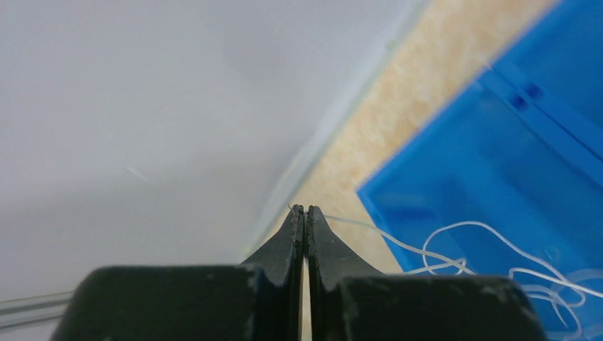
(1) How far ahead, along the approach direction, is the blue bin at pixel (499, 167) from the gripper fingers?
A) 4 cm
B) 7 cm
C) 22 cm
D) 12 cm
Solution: D) 12 cm
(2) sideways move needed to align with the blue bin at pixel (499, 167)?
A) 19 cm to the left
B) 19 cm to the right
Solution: B) 19 cm to the right
